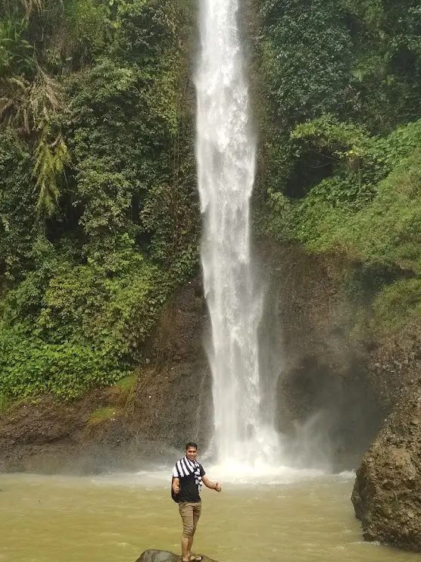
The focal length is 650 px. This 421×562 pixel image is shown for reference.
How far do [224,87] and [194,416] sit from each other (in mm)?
9653

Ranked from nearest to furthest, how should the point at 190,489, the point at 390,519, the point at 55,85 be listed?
the point at 190,489, the point at 390,519, the point at 55,85

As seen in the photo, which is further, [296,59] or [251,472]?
[296,59]

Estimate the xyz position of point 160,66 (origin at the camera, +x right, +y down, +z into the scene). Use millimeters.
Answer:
(-1448, -6270, 18800)

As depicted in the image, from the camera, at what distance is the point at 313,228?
50.5ft

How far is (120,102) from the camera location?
1762cm

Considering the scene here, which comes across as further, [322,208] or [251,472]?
[322,208]

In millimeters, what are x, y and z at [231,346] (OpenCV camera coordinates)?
(485, 1531, 15453)

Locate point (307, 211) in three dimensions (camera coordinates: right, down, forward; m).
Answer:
(2.35, -1.68, 15.85)

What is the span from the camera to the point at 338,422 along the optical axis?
13213 mm

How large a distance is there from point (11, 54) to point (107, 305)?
308 inches

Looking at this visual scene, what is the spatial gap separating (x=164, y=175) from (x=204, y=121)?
2.04 m

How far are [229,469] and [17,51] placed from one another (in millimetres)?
12725

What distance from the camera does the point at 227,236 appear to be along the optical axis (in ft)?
55.4

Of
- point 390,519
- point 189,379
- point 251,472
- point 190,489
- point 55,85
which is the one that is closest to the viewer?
point 190,489

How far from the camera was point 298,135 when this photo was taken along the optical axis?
16223mm

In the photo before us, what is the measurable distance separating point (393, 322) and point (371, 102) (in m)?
7.11

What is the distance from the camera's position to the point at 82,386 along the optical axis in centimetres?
1500

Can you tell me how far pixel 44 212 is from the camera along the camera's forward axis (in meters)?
16.8

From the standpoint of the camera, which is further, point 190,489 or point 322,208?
point 322,208

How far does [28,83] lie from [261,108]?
656cm

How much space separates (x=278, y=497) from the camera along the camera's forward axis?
1061 cm

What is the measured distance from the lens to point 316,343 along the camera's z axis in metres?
13.9
